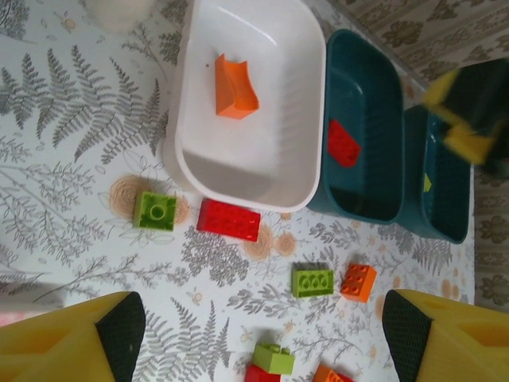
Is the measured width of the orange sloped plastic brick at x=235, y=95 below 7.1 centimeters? Yes.
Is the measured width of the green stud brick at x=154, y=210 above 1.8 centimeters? Yes.
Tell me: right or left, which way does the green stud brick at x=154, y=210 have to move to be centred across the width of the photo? right
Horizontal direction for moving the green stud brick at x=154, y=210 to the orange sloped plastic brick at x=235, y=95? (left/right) right
